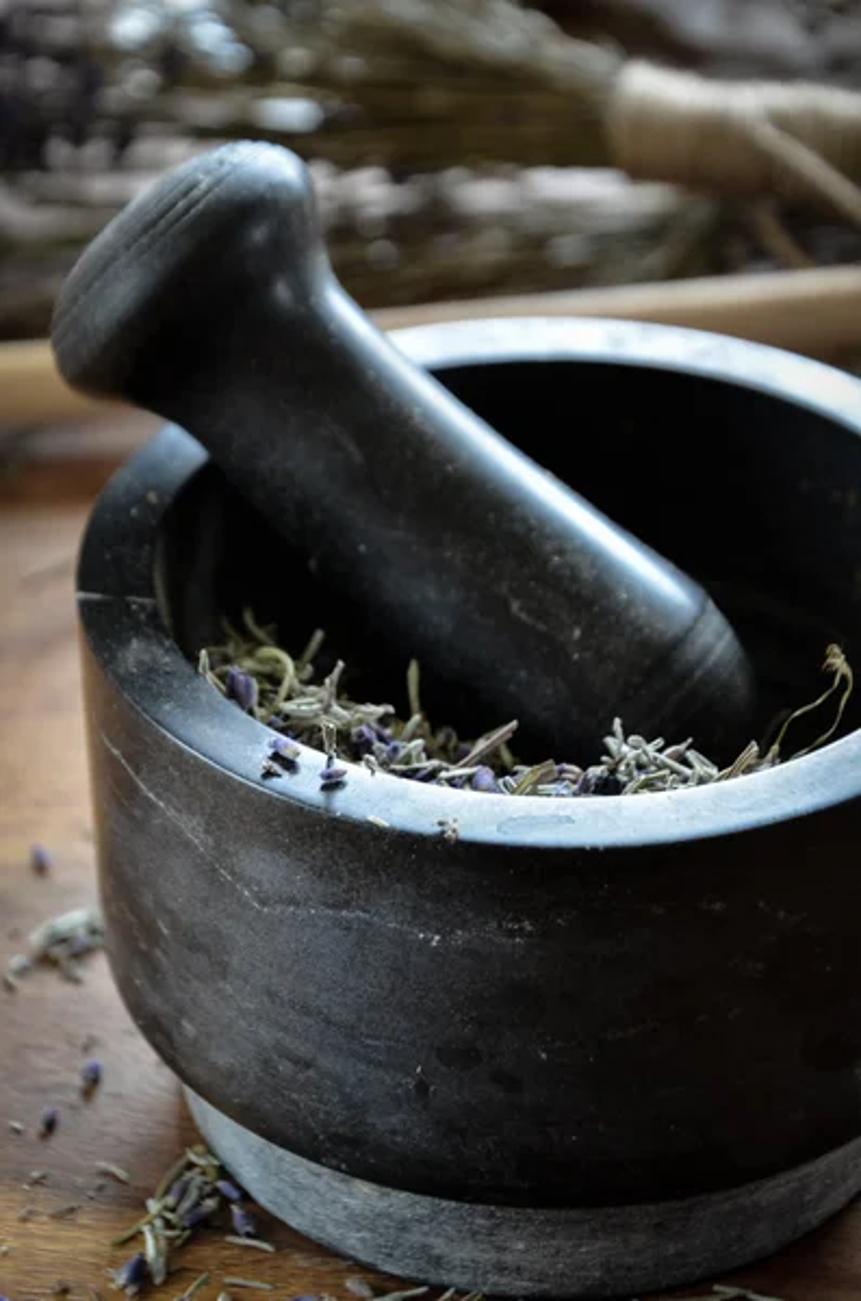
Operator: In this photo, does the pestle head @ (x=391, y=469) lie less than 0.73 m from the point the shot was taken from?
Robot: yep
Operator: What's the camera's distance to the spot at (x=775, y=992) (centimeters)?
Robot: about 35.6 cm
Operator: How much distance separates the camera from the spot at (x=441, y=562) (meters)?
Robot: about 0.398 m
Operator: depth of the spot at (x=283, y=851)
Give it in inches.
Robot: about 14.0 in
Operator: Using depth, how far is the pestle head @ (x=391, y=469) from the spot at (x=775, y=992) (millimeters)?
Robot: about 87 mm
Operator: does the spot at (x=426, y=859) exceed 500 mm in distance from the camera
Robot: nope
